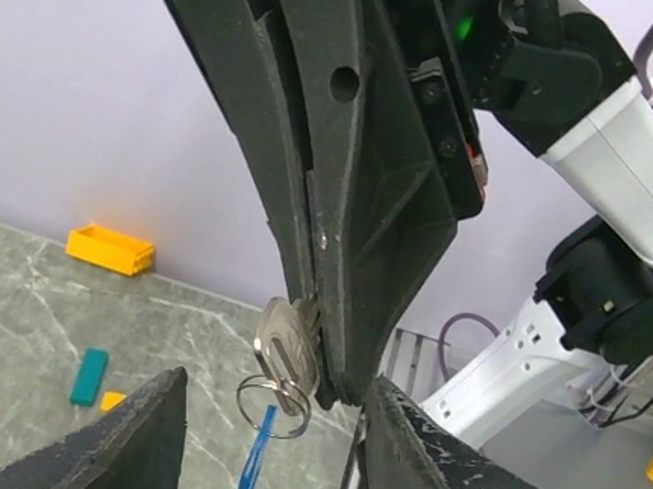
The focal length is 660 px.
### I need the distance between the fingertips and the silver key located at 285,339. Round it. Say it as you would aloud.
One centimetre

